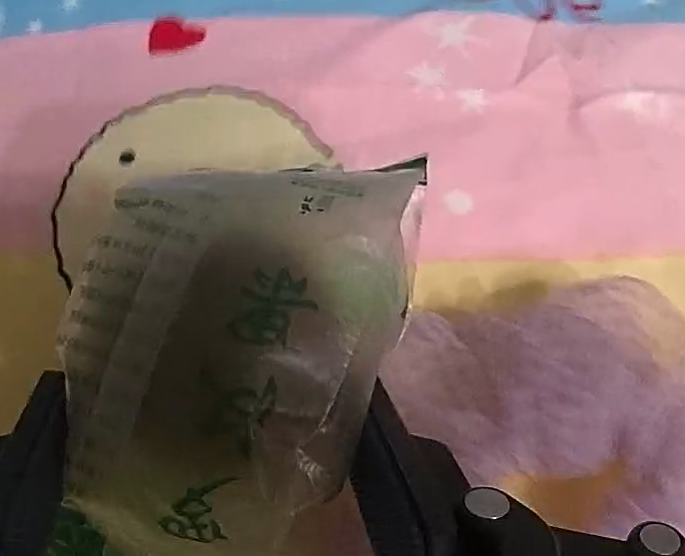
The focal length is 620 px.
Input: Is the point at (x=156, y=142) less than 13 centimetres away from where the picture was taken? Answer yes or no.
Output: No
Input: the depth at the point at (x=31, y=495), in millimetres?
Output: 78 millimetres
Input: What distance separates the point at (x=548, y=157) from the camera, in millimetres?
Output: 206 millimetres
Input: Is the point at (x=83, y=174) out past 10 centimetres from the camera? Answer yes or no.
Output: Yes
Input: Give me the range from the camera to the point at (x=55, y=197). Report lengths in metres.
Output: 0.182 metres
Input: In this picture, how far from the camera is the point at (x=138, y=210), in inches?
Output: 4.7 inches
